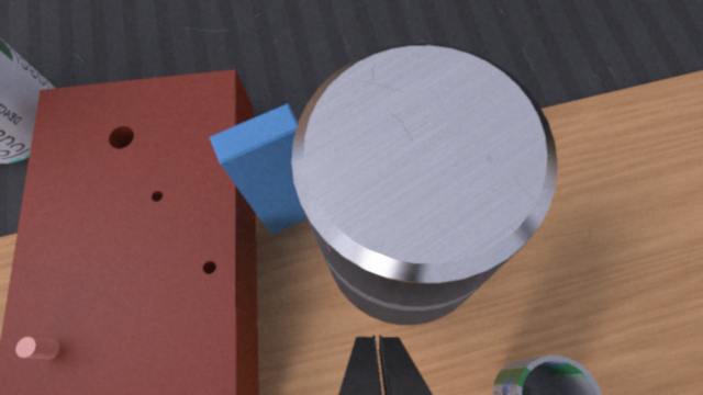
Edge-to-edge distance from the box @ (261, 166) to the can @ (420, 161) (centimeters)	0.6 cm
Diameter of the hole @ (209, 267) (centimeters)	0.6 cm
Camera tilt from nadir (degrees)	21°
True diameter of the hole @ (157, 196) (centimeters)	0.5 cm
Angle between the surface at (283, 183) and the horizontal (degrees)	90°
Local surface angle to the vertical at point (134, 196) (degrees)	90°
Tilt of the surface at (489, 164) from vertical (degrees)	90°
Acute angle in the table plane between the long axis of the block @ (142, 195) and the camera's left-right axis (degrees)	85°
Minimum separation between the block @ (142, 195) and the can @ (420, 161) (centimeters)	3.5 cm
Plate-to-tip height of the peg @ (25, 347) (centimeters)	1.4 cm
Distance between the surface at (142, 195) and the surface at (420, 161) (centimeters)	13.7 cm
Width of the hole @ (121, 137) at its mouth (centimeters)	1.2 cm
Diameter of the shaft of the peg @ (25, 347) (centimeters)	0.7 cm
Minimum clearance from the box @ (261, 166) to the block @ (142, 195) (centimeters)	0.4 cm
